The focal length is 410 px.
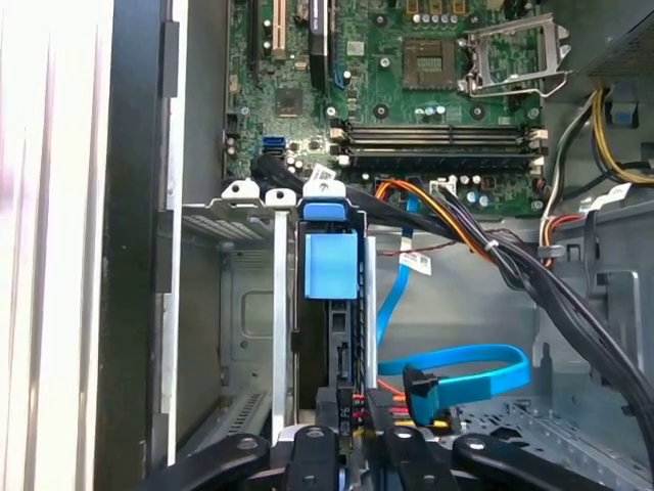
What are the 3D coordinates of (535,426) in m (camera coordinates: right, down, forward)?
(0.138, 0.114, 0.262)

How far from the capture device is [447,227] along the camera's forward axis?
0.849ft

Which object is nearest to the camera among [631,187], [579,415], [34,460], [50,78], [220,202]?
[220,202]

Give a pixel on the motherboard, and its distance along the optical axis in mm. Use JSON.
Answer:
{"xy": [409, 91], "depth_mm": 313}

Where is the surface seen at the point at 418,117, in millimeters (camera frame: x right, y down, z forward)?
(72, -104, 312)

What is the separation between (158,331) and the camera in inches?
5.91

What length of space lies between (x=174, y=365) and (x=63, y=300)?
8.92 inches

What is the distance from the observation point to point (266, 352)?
0.31 meters

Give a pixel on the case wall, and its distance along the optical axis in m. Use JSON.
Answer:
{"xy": [139, 257], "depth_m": 0.147}

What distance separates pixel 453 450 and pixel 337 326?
0.07 meters

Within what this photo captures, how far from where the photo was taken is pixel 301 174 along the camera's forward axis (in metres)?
0.31

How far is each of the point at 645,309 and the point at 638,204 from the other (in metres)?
0.06

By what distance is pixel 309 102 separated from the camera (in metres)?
0.31

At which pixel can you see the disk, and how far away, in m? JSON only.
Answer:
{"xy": [343, 347], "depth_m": 0.166}

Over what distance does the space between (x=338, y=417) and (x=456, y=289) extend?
207 millimetres

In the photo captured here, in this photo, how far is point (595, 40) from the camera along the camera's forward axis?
10.27 inches

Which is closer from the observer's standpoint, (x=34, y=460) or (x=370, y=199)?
(x=370, y=199)

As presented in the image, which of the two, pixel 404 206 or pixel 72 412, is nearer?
pixel 404 206

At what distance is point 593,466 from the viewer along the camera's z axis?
0.670 feet

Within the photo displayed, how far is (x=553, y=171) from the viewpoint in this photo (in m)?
0.31
